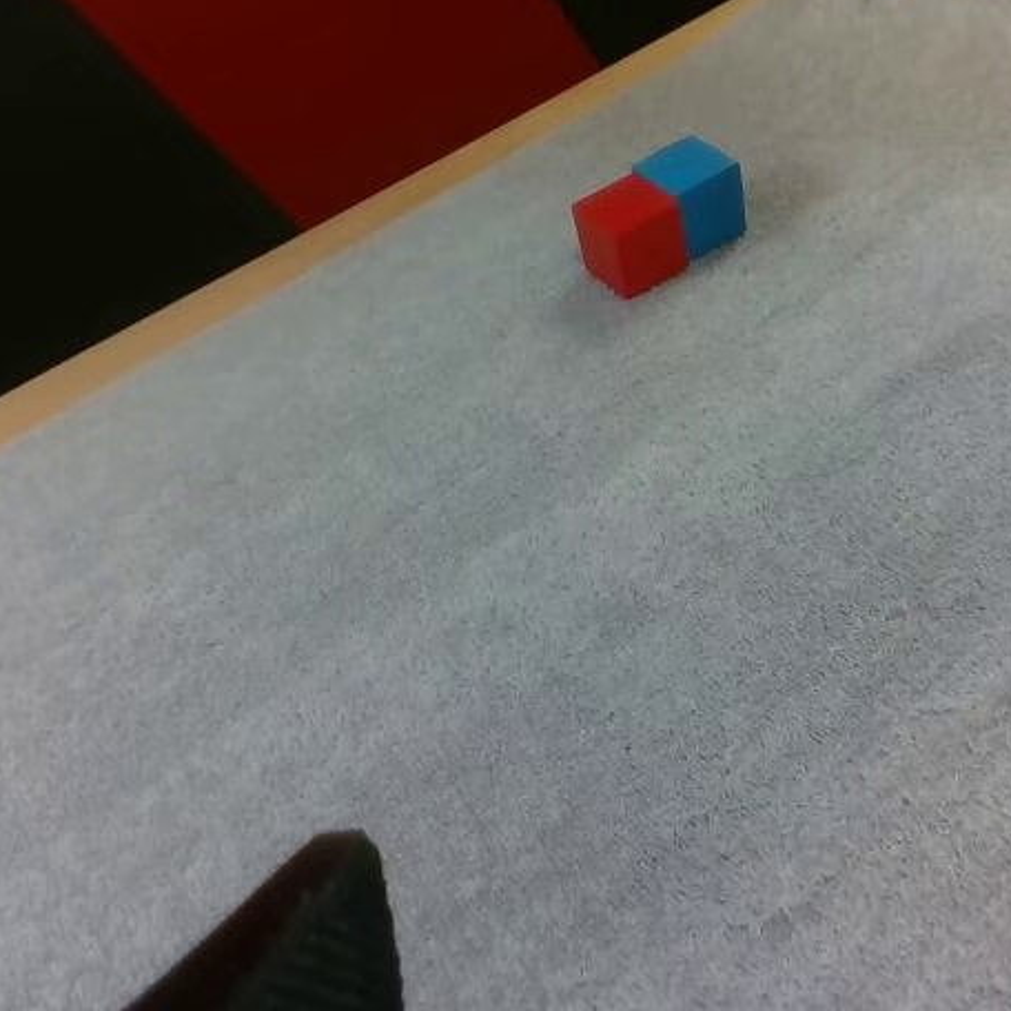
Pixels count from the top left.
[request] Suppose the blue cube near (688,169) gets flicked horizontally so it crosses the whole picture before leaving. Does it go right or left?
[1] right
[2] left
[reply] 2
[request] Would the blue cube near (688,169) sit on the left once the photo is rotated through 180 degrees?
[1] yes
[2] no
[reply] 1
